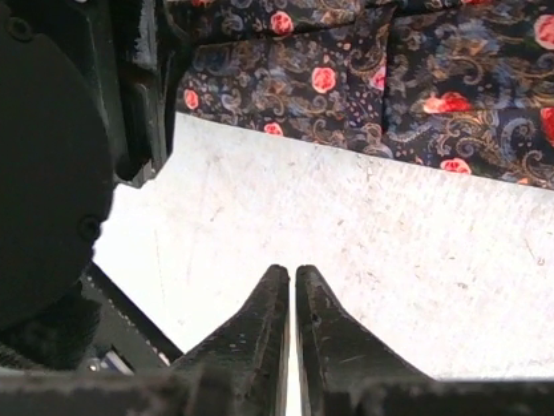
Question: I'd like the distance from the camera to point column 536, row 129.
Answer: Roughly 6.9 in

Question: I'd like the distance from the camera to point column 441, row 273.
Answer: Roughly 8.8 in

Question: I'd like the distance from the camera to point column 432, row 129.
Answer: Roughly 7.9 in

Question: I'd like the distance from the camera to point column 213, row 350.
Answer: Roughly 3.5 in

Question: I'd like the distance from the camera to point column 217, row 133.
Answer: Roughly 11.7 in

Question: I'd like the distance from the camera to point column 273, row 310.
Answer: Roughly 4.2 in

